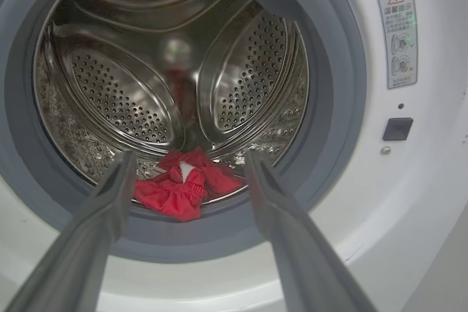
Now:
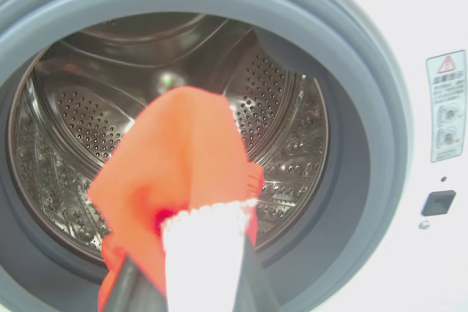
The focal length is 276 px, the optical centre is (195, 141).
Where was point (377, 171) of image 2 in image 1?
[340, 93]
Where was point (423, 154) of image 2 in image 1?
[380, 80]
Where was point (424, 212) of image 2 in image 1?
[385, 138]
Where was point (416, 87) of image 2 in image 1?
[370, 17]
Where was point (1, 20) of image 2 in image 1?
out of view
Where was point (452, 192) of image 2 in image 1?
[409, 119]
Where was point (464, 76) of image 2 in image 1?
[413, 8]
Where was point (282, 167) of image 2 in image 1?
[278, 131]
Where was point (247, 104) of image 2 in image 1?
[248, 73]
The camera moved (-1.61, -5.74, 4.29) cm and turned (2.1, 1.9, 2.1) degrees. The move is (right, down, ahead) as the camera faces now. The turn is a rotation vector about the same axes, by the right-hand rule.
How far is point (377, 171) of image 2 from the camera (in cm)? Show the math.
In image 1: (340, 93)
Lens distortion: small
Corrected for the turn = (340, 93) rotated by (-2.1, -1.9, -2.1) degrees = (326, 99)
Shift in y = 99 - 171 = -72 px
Pixels from centre = 99 - 141 = -42 px
Depth = (focal length · move down - pixels from centre · move ahead) / shift = (276 · (-5.74) - (-42) · 4.29) / (-72) = (-1584.24 - (-180.18)) / (-72) = -1404.06 / (-72) = 19.5 cm
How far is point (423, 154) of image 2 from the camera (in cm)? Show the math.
In image 1: (380, 80)
Lens distortion: too large to triangulate
Depth ≈ 18.9 cm
